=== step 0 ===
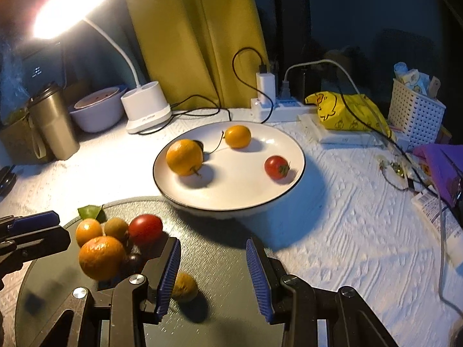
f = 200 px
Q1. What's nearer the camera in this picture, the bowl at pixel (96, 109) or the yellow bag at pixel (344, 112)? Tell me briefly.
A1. Looks like the yellow bag.

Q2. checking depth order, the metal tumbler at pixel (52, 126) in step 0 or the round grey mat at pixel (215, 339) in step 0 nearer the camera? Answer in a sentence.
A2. The round grey mat is closer to the camera.

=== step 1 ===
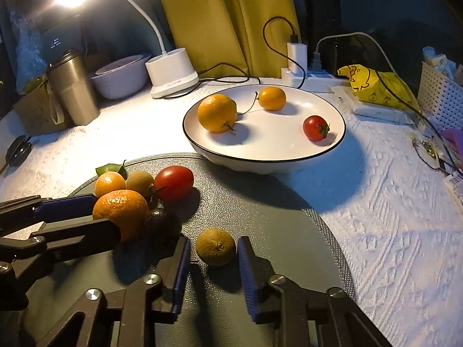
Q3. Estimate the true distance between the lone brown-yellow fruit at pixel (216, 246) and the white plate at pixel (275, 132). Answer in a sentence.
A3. It's about 15.1cm.

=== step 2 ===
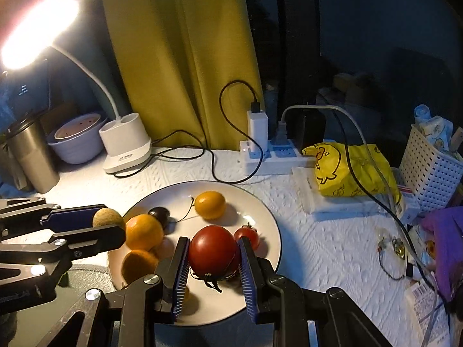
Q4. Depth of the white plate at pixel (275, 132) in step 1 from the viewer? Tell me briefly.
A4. Estimated at 20.6cm.

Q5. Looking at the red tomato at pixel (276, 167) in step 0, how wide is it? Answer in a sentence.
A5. It's about 2.8cm across.

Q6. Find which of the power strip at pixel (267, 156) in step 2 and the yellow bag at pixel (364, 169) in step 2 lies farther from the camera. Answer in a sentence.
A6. That would be the power strip.

